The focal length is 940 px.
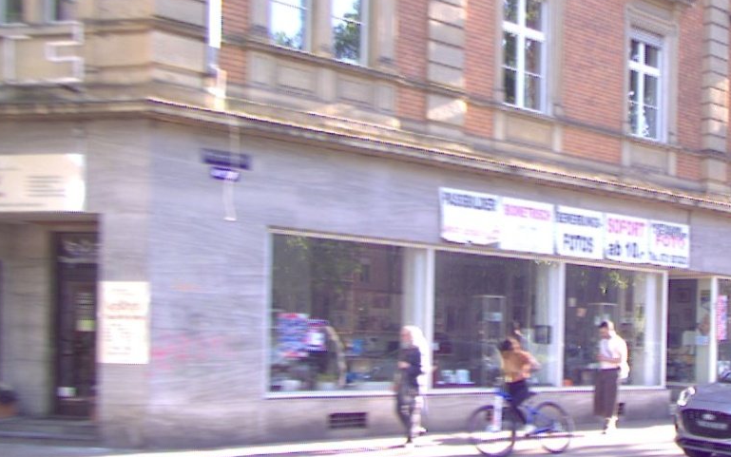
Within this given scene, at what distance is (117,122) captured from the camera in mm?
12976

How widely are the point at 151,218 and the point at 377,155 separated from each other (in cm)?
347

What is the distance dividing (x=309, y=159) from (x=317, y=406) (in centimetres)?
336

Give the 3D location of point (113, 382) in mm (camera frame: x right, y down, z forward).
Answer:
(-3128, 1904, 12615)

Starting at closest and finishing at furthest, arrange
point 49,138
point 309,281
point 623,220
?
point 49,138
point 623,220
point 309,281

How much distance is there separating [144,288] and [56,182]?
1787 millimetres

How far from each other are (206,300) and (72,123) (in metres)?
2.69

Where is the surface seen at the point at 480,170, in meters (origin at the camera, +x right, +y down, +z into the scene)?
(1.87, -0.91, 15.40)

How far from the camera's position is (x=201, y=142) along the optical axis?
43.1 ft

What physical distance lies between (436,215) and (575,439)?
4.01 meters

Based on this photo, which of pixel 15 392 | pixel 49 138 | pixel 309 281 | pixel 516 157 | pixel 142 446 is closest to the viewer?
pixel 142 446

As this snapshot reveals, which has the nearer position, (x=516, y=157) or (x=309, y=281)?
(x=516, y=157)

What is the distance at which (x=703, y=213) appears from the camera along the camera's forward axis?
18328 millimetres

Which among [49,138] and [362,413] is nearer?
[49,138]

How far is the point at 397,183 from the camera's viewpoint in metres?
14.6

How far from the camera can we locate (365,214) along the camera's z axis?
14279 millimetres

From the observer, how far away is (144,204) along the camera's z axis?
1273cm

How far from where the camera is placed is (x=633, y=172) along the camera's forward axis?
1759 cm

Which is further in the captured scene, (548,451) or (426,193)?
(426,193)

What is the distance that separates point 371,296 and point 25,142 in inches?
345

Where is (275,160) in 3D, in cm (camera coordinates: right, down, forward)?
(-118, -88, 1362)

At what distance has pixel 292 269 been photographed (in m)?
19.3

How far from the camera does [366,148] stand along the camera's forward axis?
47.1 ft
